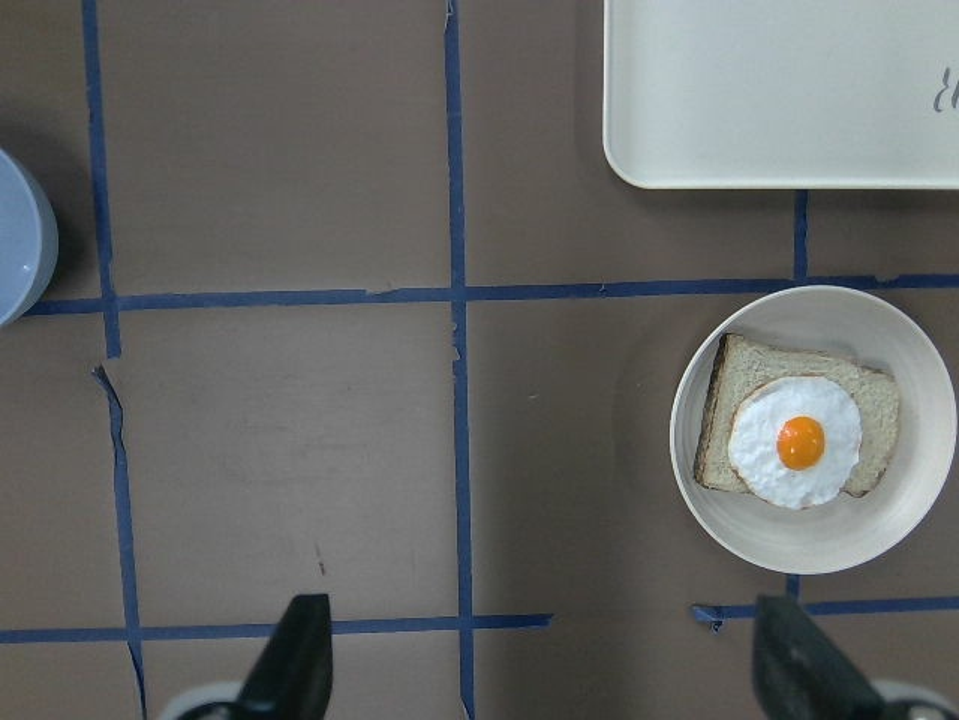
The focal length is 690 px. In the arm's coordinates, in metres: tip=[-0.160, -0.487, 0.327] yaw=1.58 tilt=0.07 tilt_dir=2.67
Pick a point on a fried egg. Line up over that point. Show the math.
Fried egg: at (797, 428)
Going straight down, the gripper lands at: (489, 420)
Offset right in the image ≈ 0.206 m
Offset up in the image ≈ -0.006 m
Image right, in the arm's axes = (cos(yaw), sin(yaw)) = (cos(1.58), sin(1.58)) = (-0.009, 1.000)
Image up, in the arm's axes = (-sin(yaw), cos(yaw)) = (-1.000, -0.009)
Move = offset right × image right + offset up × image up = 0.206 × (-0.009, 1.000) + (-0.006) × (-1.000, -0.009) = (0.004, 0.206) m
New position = tip + move = (-0.160, -0.487) + (0.004, 0.206) = (-0.156, -0.281) m
Distance to move = √(0.004² + 0.206²) = 0.206 m
Lined up already (within 0.02 m)? 0.206 ≥ 0.02, so no
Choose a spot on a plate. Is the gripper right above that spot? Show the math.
Plate: at (833, 536)
Going straight down, the gripper lands at: (489, 420)
Offset right in the image ≈ 0.243 m
Offset up in the image ≈ -0.086 m
Image right, in the arm's axes = (cos(yaw), sin(yaw)) = (cos(1.58), sin(1.58)) = (-0.009, 1.000)
Image up, in the arm's axes = (-sin(yaw), cos(yaw)) = (-1.000, -0.009)
Move = offset right × image right + offset up × image up = 0.243 × (-0.009, 1.000) + (-0.086) × (-1.000, -0.009) = (0.084, 0.244) m
New position = tip + move = (-0.160, -0.487) + (0.084, 0.244) = (-0.076, -0.243) m
Distance to move = √(0.084² + 0.244²) = 0.258 m
Lined up (within 0.02 m)? 0.258 ≥ 0.02, so no
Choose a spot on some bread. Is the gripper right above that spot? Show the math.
Bread: at (746, 363)
Going straight down, the gripper lands at: (489, 420)
Offset right in the image ≈ 0.175 m
Offset up in the image ≈ 0.038 m
Image right, in the arm's axes = (cos(yaw), sin(yaw)) = (cos(1.58), sin(1.58)) = (-0.009, 1.000)
Image up, in the arm's axes = (-sin(yaw), cos(yaw)) = (-1.000, -0.009)
Move = offset right × image right + offset up × image up = 0.175 × (-0.009, 1.000) + 0.038 × (-1.000, -0.009) = (-0.040, 0.175) m
New position = tip + move = (-0.160, -0.487) + (-0.040, 0.175) = (-0.200, -0.312) m
Distance to move = √((-0.040)² + 0.175²) = 0.180 m
Lined up (within 0.02 m)? 0.180 ≥ 0.02, so no
